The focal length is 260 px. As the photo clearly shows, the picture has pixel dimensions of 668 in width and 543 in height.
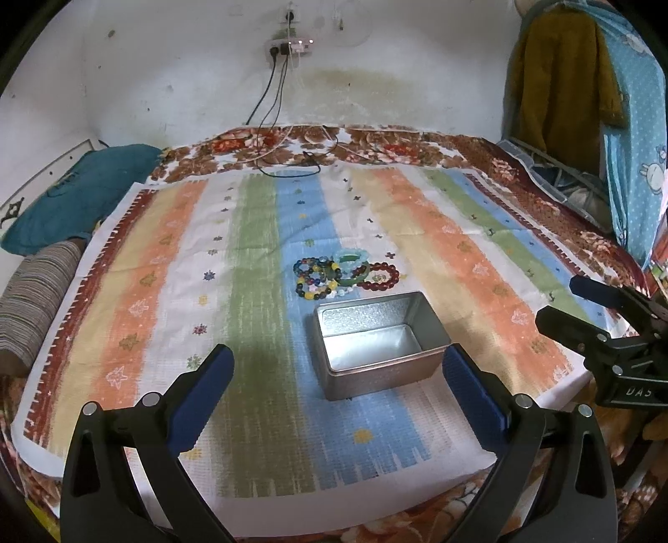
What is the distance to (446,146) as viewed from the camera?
3.244 ft

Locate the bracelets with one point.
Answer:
(346,273)

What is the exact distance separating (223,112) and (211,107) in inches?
2.34

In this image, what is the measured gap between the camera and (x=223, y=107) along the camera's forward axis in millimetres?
811

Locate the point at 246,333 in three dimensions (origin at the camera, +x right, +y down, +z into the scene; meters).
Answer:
(-0.126, 0.078, 0.328)

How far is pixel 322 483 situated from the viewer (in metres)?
0.190

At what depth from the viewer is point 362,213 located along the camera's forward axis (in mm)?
580

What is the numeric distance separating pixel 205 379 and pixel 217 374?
1.0 cm

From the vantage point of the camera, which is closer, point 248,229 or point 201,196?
point 248,229

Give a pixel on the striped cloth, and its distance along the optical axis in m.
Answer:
[167, 267], 0.411 m

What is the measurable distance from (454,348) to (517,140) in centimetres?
148.9

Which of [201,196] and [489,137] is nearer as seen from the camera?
[201,196]

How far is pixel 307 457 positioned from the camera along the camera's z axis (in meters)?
0.213

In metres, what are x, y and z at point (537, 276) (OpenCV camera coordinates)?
(0.464, 0.001, 0.466)

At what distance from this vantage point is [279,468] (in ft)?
0.657

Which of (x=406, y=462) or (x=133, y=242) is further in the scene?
(x=133, y=242)

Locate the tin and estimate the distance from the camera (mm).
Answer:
(378, 342), 334 mm

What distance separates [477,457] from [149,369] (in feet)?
1.371

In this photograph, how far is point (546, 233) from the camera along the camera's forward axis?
0.633 m

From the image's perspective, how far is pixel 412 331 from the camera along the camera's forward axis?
34.5 centimetres
